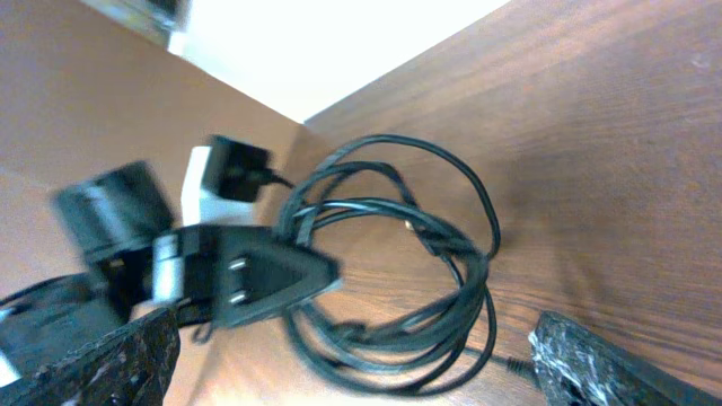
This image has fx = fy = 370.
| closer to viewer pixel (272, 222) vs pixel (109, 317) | pixel (109, 317) |
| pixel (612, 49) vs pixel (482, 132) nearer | pixel (612, 49) |
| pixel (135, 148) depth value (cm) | 86 |
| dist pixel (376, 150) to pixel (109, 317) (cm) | 44 |
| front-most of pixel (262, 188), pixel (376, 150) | pixel (262, 188) |
